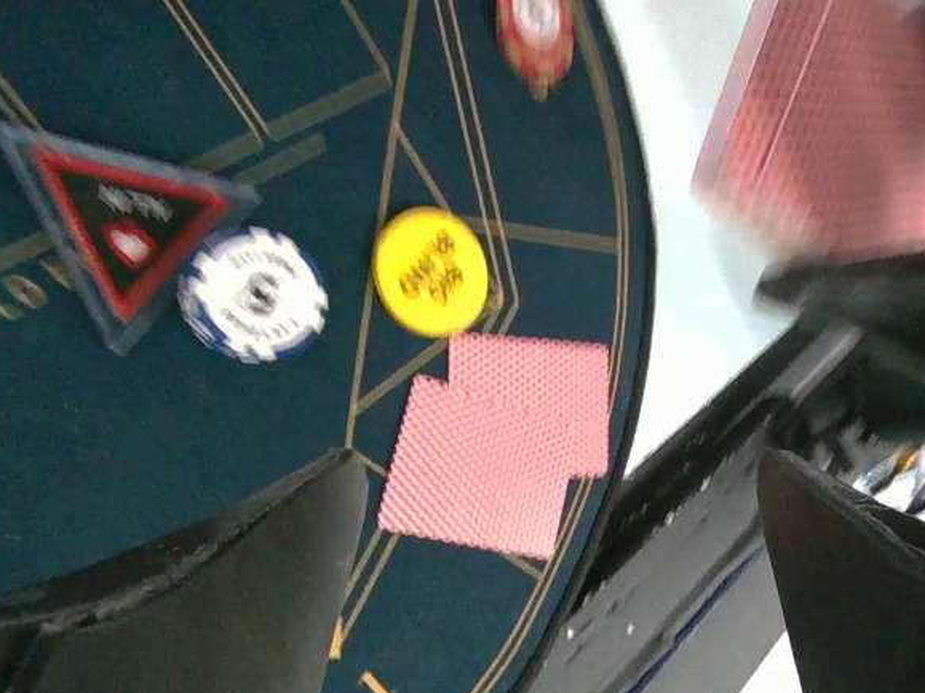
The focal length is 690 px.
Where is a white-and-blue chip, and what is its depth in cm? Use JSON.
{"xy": [253, 288], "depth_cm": 21.8}
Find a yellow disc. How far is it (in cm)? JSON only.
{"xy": [432, 272], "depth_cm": 28.5}
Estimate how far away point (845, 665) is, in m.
0.104
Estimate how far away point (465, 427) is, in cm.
29.7
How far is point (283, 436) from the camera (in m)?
0.252
